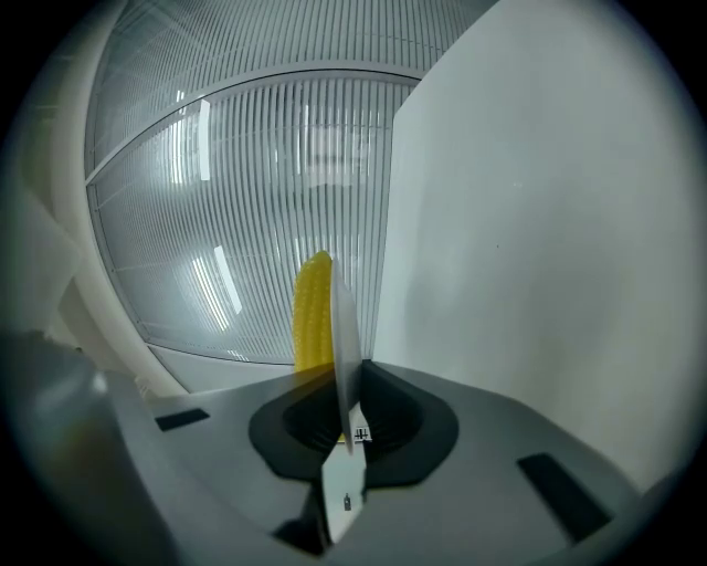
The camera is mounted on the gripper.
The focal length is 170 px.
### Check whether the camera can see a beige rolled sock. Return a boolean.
false

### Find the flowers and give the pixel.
I don't see the flowers anywhere in the frame.

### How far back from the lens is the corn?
11.4 centimetres.

